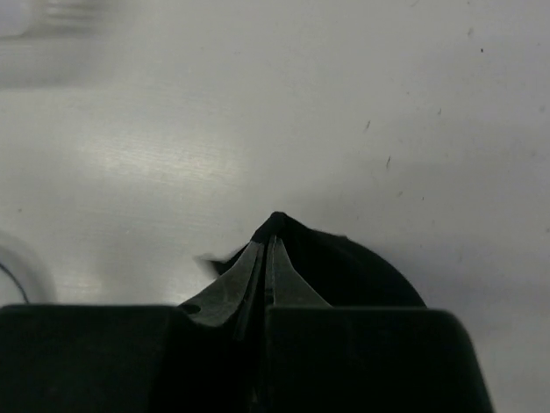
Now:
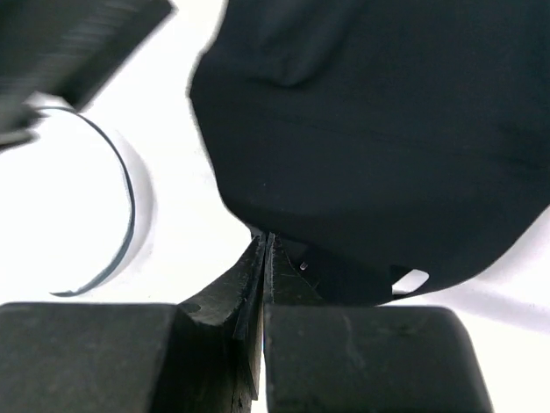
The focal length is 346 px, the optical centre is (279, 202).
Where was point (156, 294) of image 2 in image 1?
hidden
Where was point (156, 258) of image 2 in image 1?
hidden
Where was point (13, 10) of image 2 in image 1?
out of view
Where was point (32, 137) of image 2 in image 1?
out of view
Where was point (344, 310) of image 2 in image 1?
on the gripper
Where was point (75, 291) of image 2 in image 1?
out of view
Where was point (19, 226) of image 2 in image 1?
out of view
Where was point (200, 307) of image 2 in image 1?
on the gripper
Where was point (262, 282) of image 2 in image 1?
on the gripper
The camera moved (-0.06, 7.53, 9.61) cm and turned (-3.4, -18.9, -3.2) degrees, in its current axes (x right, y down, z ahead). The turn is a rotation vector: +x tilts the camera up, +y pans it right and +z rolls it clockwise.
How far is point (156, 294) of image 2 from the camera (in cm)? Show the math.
In image 1: hidden, so can't triangulate
Depth ≈ 28.1 cm
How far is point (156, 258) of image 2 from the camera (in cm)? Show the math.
In image 1: hidden, so can't triangulate
Depth ≈ 28.0 cm
